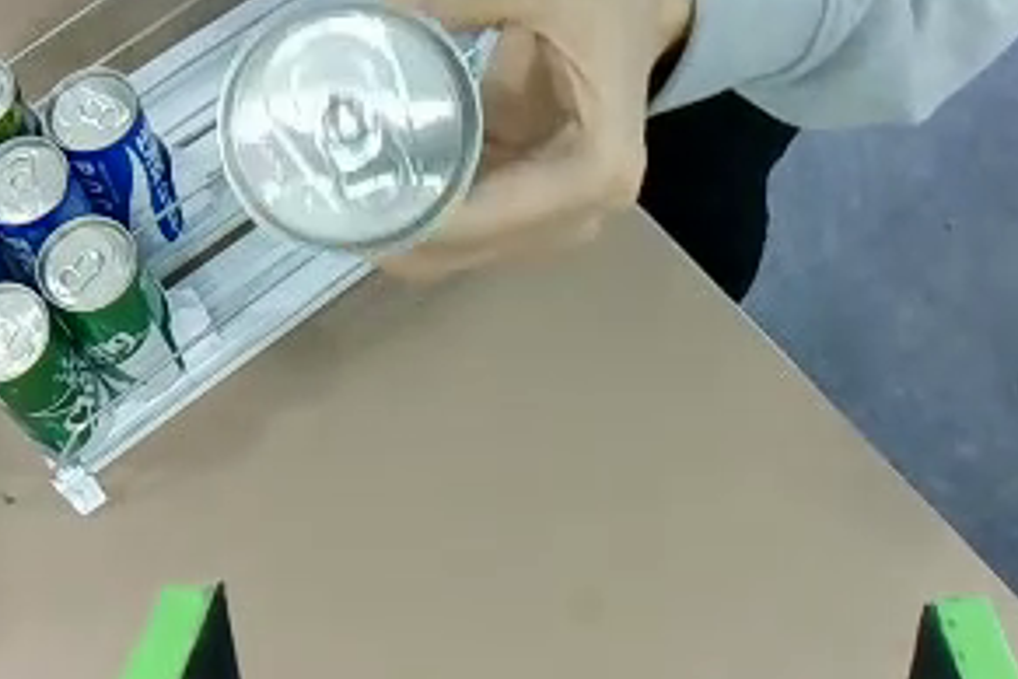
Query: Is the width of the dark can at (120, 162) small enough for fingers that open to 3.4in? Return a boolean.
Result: true
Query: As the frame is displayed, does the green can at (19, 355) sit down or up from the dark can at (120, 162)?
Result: down
